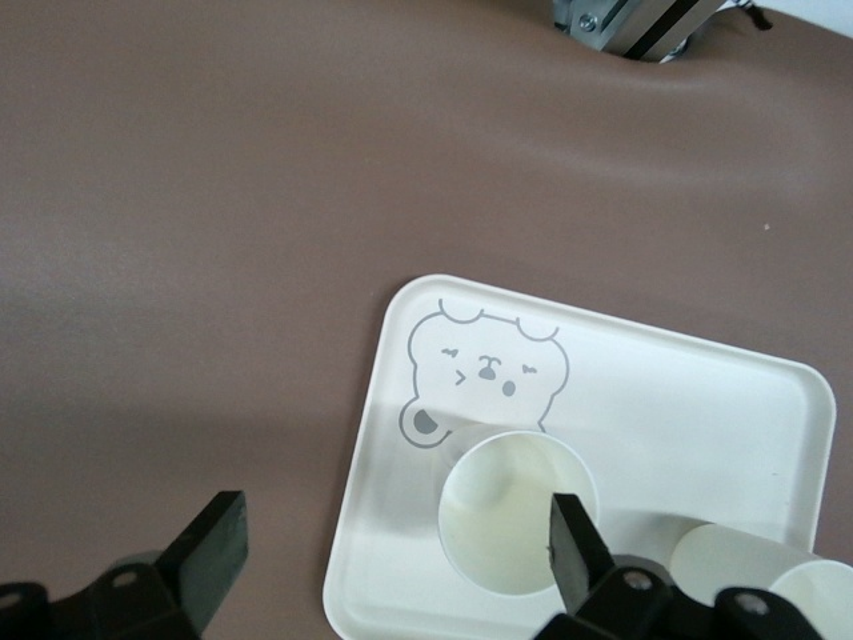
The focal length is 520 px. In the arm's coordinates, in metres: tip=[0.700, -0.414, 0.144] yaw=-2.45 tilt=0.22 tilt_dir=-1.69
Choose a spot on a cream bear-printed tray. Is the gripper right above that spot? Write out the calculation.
Cream bear-printed tray: at (691, 430)
Where the gripper would land: (376, 445)
Error right in the picture ≈ 0.206 m
Error up in the picture ≈ 0.001 m
Picture right, in the arm's axes = (cos(yaw), sin(yaw)) = (cos(-2.45), sin(-2.45)) = (-0.770, -0.638)
Picture up, in the arm's axes = (-sin(yaw), cos(yaw)) = (0.638, -0.770)
Move = error right × picture right + error up × picture up = 0.206 × (-0.770, -0.638) + 0.001 × (0.638, -0.770) = (-0.158, -0.132) m
Goal = tip + move = (0.700, -0.414) + (-0.158, -0.132) = (0.542, -0.546) m
Length of the move = √((-0.158)² + (-0.132)²) = 0.206 m
Lined up (within 0.02 m)? 0.206 ≥ 0.02, so no
